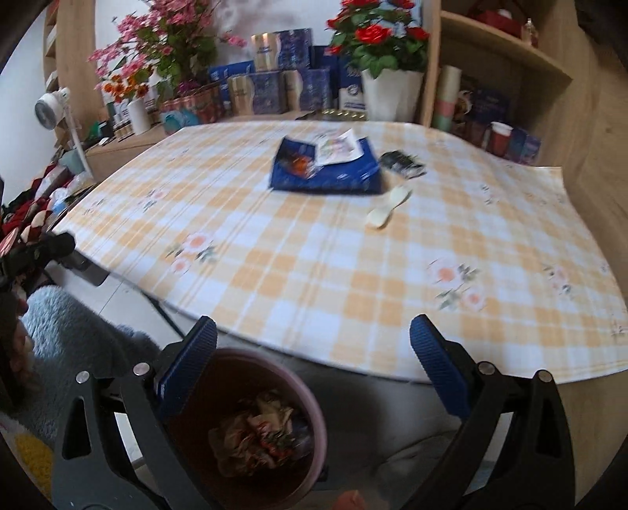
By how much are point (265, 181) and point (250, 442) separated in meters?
0.420

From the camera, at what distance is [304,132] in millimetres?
502

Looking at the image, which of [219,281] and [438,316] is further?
[219,281]

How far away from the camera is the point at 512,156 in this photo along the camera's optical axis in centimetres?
50.2

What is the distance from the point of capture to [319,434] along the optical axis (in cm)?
23.5

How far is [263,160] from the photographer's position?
1.308 feet

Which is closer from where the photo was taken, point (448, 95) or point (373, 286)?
point (373, 286)

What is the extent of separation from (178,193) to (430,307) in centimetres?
37.7

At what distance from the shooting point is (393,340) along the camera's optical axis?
17.2cm

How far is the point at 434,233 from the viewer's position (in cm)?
25.8

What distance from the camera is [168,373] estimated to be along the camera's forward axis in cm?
6.2

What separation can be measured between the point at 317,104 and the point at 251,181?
595 millimetres

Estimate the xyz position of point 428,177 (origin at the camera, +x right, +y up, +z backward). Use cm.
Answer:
(18.6, 12.1, -35.4)

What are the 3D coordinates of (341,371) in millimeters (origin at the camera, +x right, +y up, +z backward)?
(20, -88, -162)

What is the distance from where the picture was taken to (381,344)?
0.561 feet

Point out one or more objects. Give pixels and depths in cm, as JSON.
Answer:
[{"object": "brown bin", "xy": [251, 424], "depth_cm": 32.2}, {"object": "dark crumpled wrapper", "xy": [402, 164], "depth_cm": 34.9}, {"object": "cream plastic spoon", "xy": [389, 206], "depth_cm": 29.1}, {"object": "checked table", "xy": [314, 255], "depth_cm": 23.7}, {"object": "flattened blue package", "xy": [328, 169], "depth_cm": 33.3}, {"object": "white wrapper", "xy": [338, 148], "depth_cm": 35.6}]

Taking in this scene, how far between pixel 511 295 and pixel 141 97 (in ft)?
4.902

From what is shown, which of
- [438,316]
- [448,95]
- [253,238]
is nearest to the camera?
[438,316]
